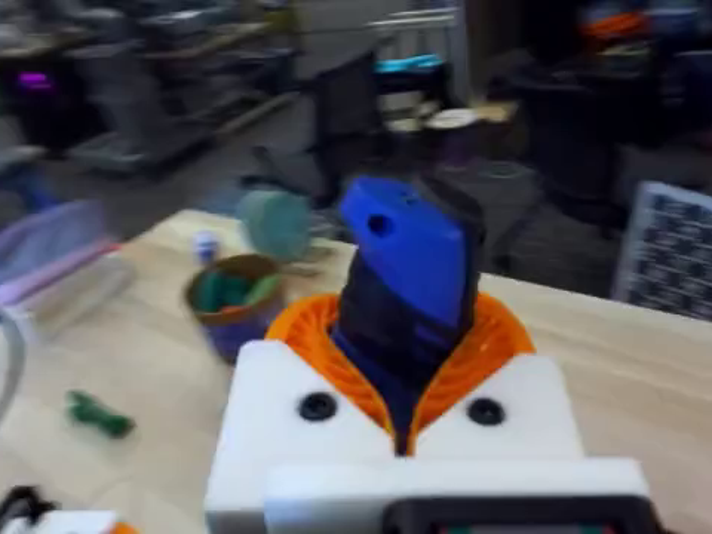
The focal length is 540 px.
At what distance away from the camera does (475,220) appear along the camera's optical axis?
0.533ft

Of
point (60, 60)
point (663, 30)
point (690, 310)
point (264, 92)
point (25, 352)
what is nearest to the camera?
point (25, 352)

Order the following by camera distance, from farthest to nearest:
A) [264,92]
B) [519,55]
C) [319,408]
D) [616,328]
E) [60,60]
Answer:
[264,92]
[60,60]
[519,55]
[616,328]
[319,408]

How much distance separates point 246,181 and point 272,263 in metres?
1.684

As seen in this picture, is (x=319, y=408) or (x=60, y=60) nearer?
(x=319, y=408)

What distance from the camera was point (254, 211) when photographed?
35.14 inches

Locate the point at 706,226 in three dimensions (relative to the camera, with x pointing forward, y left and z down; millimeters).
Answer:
(1458, -981, -114)

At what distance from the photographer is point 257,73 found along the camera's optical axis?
4.873m

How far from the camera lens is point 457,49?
342.0 centimetres

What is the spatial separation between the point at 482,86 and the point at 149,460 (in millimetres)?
3377

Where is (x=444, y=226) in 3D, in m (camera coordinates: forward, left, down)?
(0.160, -0.026, -0.012)

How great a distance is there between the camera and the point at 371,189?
164mm

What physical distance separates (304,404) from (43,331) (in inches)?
34.78

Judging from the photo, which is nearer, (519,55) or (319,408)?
(319,408)

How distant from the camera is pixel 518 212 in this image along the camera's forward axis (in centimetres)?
281.6

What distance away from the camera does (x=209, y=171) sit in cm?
380.5

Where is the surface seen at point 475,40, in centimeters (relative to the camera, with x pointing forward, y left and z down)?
(344.0, -77.1, -146.3)

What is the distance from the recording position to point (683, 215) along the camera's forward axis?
4.952 feet

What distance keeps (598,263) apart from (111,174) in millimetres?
3402

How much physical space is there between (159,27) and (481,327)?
181.97 inches

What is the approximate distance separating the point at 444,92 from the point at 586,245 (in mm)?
1525

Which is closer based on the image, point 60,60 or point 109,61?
point 109,61

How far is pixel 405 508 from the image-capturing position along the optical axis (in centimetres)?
10.5
